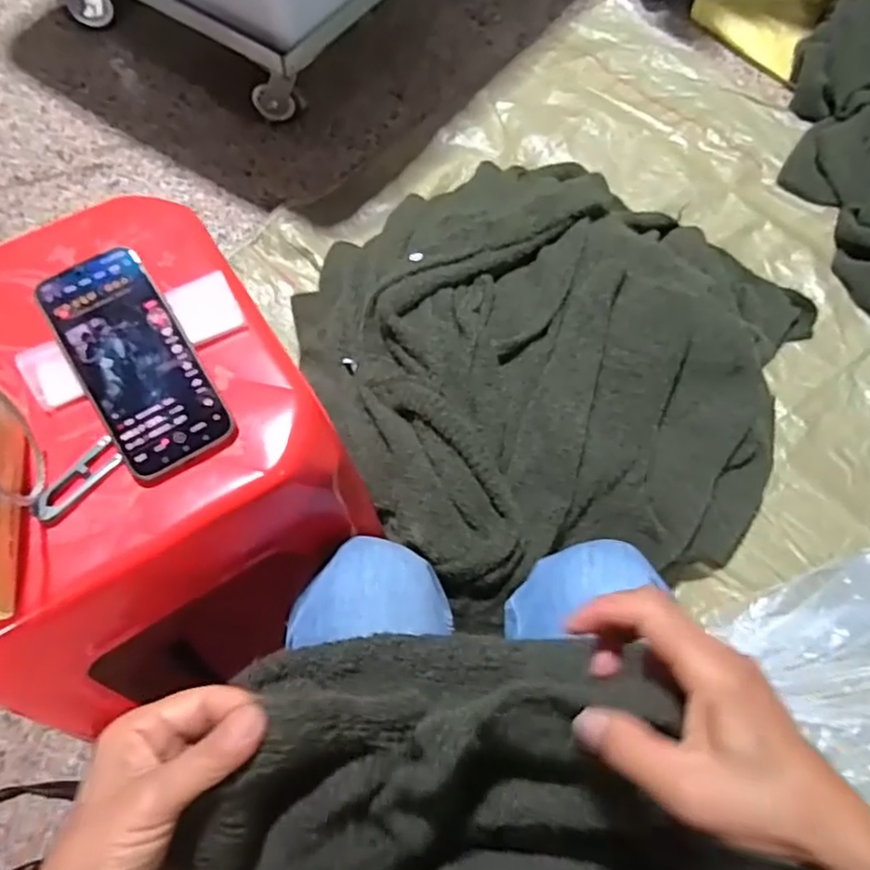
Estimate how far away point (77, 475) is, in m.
0.448
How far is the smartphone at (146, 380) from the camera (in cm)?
47.0
